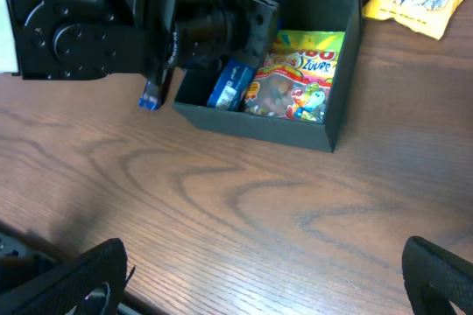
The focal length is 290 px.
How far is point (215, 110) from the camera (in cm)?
33.3
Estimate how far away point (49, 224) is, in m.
0.462
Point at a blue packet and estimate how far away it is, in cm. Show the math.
Location: (238, 73)
Edges: (217, 81), (245, 94)
Span in the image = sqrt((245 - 217)**2 + (94 - 81)**2) = 31 px
Physical span ~ 4.3 cm
Distance from the camera = focal length * physical span / span in the image = 290 * 4.3 / 31 = 40.2 cm
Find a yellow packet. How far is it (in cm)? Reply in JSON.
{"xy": [423, 14], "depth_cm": 35.2}
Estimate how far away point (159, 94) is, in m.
0.466
